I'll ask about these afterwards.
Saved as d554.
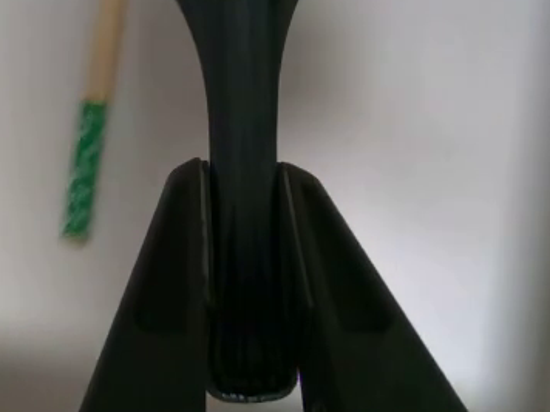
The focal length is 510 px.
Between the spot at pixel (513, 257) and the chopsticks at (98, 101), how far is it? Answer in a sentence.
The chopsticks at (98, 101) and the spot at pixel (513, 257) sit about 23.6 cm from each other.
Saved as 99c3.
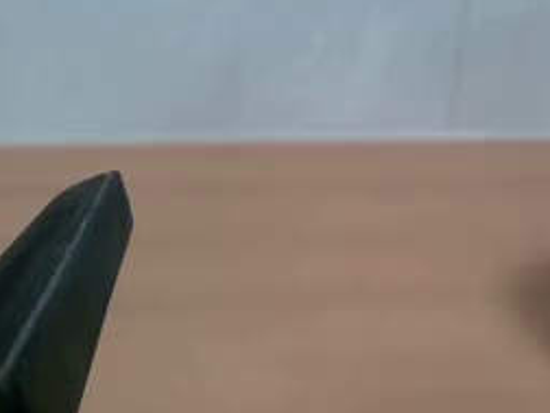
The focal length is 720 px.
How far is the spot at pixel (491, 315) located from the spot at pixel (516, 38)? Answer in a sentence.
The distance separating the spot at pixel (491, 315) and the spot at pixel (516, 38) is roughly 42.3 cm.
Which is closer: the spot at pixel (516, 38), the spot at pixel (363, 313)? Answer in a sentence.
Depth-wise, of the spot at pixel (516, 38) and the spot at pixel (363, 313), the nearer is the spot at pixel (363, 313).
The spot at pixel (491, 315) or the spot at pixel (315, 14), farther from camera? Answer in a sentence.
Of the spot at pixel (491, 315) and the spot at pixel (315, 14), the one farther from the camera is the spot at pixel (315, 14).
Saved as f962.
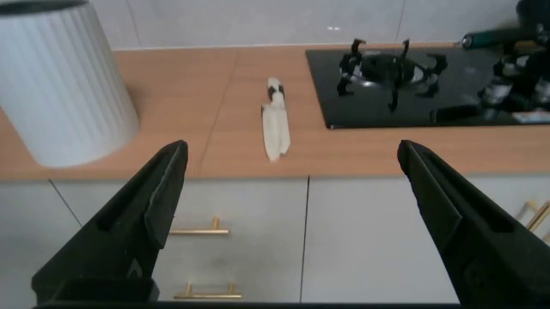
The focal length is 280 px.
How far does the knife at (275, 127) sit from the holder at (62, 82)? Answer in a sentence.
From the holder at (62, 82) to the knife at (275, 127) it is 28.7 cm.
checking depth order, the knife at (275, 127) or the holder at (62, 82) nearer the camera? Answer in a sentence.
In the depth comparison of the knife at (275, 127) and the holder at (62, 82), the closer one is the holder.
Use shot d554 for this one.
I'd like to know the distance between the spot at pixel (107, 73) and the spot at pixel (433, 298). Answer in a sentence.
Measured in 3D, the distance from the spot at pixel (107, 73) to the spot at pixel (433, 298) is 21.3 cm.
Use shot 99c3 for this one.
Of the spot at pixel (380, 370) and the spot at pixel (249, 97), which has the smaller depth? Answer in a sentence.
Of the spot at pixel (380, 370) and the spot at pixel (249, 97), the lower depth value goes to the spot at pixel (380, 370).
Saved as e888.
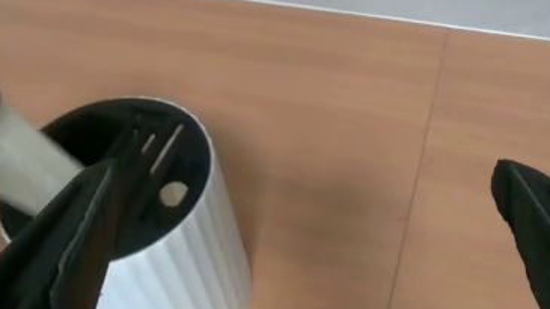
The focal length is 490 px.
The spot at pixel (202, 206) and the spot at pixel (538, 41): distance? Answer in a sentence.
Measured point to point, the spot at pixel (202, 206) and the spot at pixel (538, 41) are 58.3 cm apart.
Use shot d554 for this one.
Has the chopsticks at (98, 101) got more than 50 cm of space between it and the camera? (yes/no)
No.
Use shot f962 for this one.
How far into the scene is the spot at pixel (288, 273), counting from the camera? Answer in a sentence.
The picture puts the spot at pixel (288, 273) at a depth of 64.7 cm.
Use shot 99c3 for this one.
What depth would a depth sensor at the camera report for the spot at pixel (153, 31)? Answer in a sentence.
Measured from the camera, the spot at pixel (153, 31) is 90.2 cm away.
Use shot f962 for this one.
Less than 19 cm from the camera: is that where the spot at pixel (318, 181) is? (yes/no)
No.
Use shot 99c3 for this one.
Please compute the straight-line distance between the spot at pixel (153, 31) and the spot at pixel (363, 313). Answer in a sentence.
The direct distance between the spot at pixel (153, 31) and the spot at pixel (363, 313) works out to 46.5 cm.
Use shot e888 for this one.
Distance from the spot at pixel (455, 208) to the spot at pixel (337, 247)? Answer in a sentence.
The real-world distance between the spot at pixel (337, 247) and the spot at pixel (455, 208) is approximately 14.2 cm.
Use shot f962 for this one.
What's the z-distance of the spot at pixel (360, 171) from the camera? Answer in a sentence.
The camera sees the spot at pixel (360, 171) at a depth of 39.6 cm.
